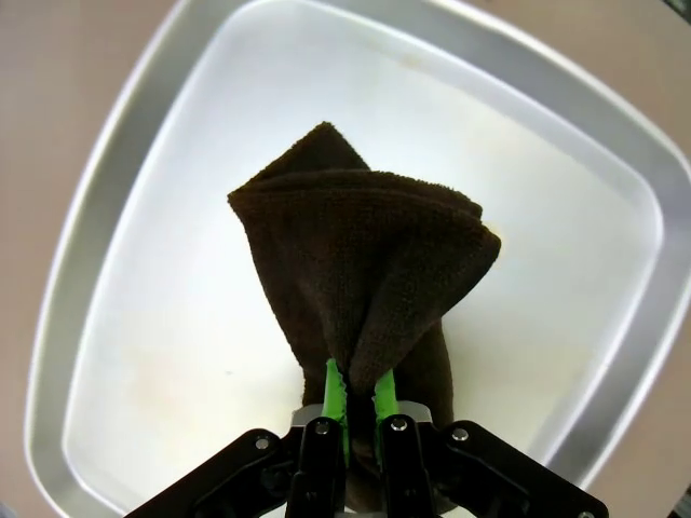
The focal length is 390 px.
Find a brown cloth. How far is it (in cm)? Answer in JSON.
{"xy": [365, 254], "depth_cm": 11.5}
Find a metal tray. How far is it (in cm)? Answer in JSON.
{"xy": [162, 356], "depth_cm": 18.5}
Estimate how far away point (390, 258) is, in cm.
11.5
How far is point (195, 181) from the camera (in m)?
0.178
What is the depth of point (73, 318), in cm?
17.6
